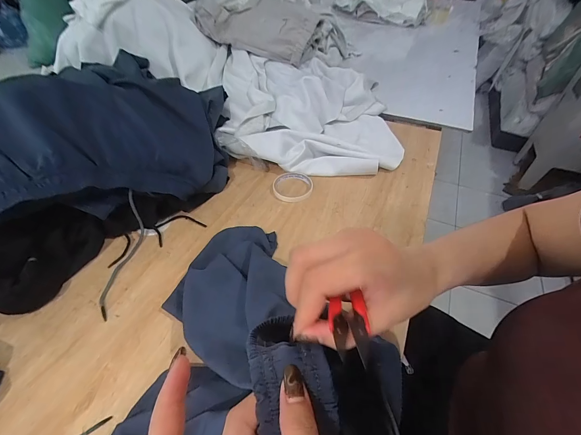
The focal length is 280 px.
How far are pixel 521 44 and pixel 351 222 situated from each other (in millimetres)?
2524

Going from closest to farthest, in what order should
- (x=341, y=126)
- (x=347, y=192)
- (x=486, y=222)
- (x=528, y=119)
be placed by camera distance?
(x=486, y=222) < (x=347, y=192) < (x=341, y=126) < (x=528, y=119)

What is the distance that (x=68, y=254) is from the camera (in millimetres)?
487

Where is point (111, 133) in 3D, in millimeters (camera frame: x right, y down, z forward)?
(-306, -144, 479)

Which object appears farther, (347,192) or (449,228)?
(449,228)

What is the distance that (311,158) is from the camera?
2.188 ft

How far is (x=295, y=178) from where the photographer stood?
0.652 m

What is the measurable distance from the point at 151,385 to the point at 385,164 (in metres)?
0.612

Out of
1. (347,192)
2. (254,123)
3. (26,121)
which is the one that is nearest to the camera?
(26,121)

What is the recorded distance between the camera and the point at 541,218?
11.32 inches

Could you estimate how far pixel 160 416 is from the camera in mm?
134

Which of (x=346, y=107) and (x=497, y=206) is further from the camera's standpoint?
(x=497, y=206)

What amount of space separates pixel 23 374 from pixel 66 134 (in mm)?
354

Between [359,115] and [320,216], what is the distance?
1.384 feet

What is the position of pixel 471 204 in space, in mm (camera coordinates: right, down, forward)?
(1153, -82, 1777)

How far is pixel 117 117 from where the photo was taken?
493 mm

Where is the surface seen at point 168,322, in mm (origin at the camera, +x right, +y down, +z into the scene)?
(-184, 159, 422)

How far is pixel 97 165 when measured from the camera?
46.2 centimetres

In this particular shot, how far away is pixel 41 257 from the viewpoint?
45.9cm

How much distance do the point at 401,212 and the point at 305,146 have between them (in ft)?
0.859

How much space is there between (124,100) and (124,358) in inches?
17.83

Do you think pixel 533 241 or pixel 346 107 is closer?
pixel 533 241

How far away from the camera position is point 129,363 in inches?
15.21
